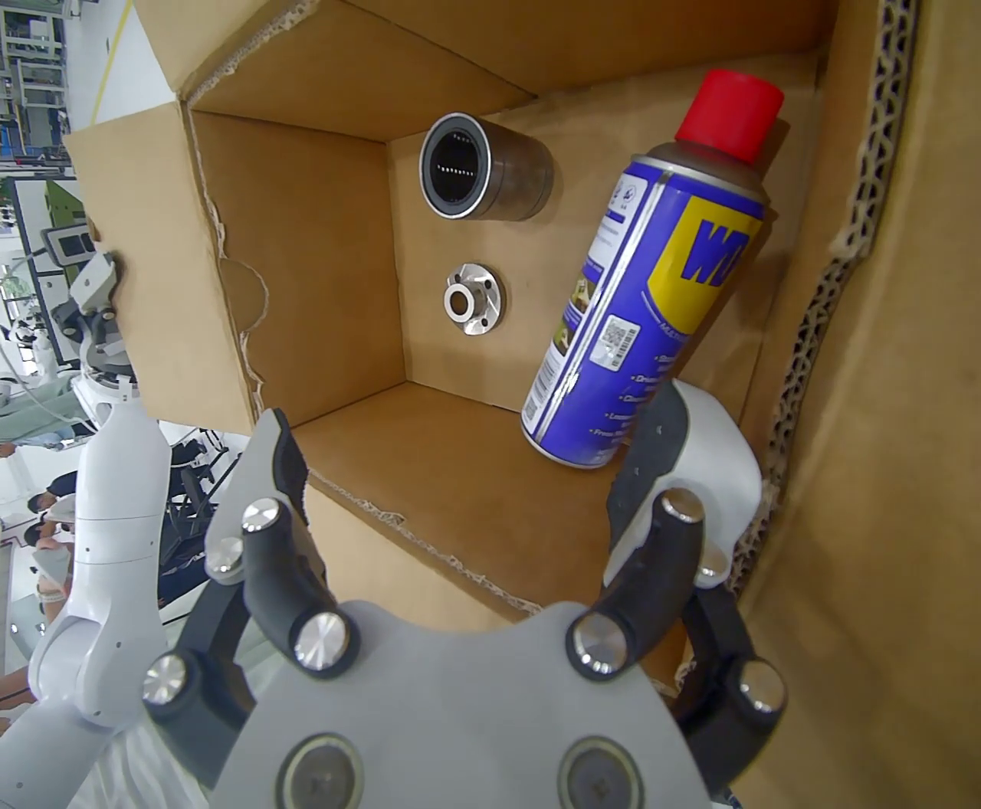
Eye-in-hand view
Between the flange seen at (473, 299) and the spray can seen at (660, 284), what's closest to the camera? The spray can
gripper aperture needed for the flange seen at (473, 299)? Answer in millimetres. 43 mm
